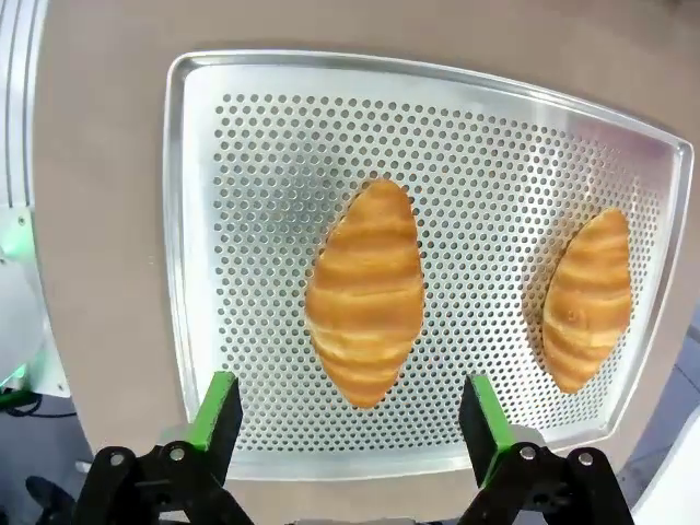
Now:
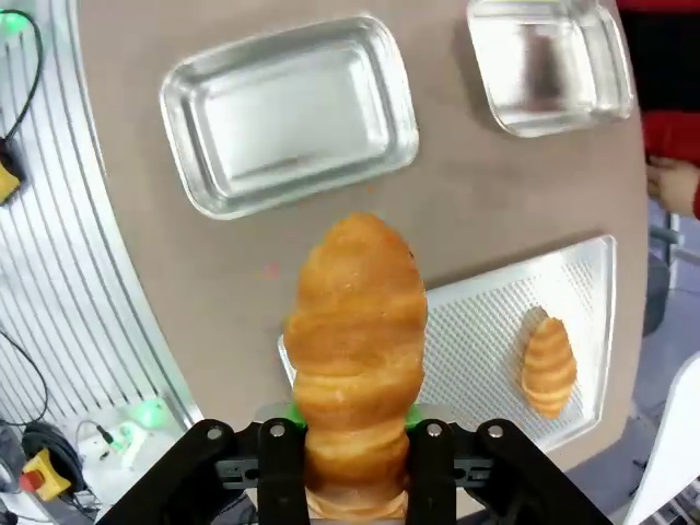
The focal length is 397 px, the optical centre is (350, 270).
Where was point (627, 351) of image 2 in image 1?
[670, 338]
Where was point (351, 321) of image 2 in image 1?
moved
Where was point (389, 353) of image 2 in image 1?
moved
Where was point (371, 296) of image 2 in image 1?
moved
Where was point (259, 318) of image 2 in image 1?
[164, 35]
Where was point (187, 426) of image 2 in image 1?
[50, 268]
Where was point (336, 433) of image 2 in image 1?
moved
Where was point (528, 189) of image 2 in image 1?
[601, 19]
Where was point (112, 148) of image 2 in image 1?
out of view
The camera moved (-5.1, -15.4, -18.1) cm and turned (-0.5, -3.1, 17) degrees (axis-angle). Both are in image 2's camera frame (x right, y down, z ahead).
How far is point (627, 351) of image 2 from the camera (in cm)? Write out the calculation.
In image 1: (670, 338)
Lens distortion: too large to triangulate
Depth by eye ≈ 47.9 cm
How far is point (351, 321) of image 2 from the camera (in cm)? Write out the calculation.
In image 1: it moved, so can't triangulate
Depth by eye ≈ 10.0 cm
